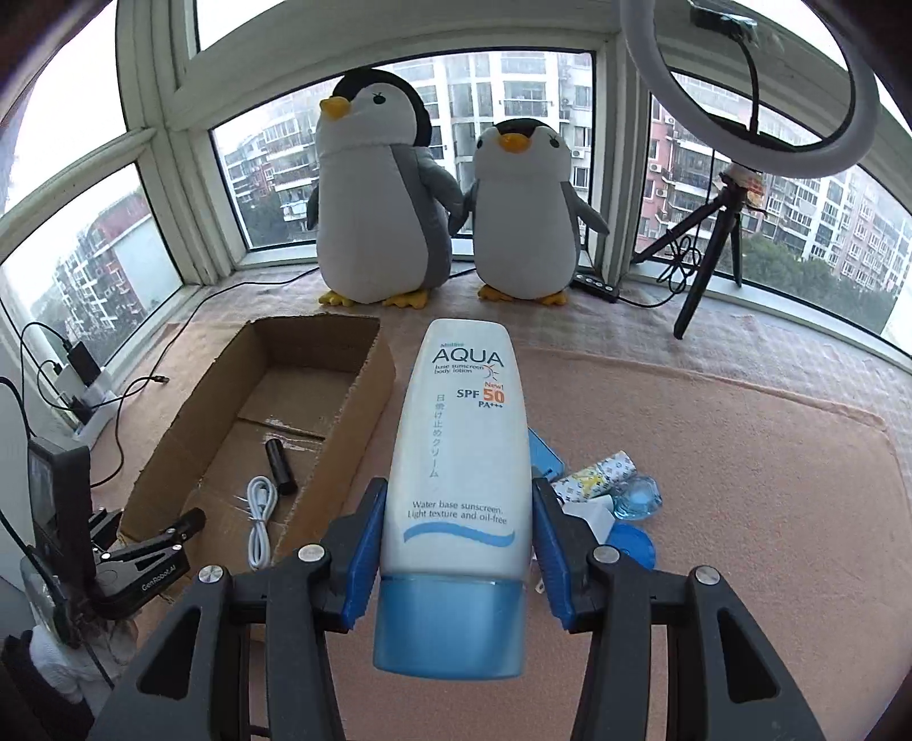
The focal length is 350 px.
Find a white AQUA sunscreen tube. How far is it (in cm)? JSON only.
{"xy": [457, 526], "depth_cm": 8.8}
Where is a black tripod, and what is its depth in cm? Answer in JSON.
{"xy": [729, 202], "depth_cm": 25.4}
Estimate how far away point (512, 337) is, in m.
0.359
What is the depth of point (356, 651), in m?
0.172
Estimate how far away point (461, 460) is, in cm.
10.0
